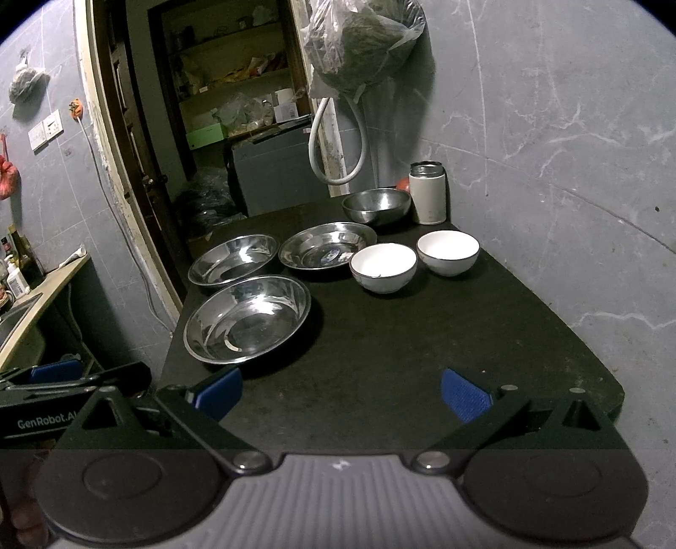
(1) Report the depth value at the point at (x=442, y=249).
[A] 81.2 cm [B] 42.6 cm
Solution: B
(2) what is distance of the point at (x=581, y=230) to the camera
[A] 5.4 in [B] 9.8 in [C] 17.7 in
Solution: B
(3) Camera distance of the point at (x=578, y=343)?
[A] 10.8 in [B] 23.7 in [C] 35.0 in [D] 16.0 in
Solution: A
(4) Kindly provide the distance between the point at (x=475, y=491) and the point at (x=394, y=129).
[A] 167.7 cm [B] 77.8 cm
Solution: B
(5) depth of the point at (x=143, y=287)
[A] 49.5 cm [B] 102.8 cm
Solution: B
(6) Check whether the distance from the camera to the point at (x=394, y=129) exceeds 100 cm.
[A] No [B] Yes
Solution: A
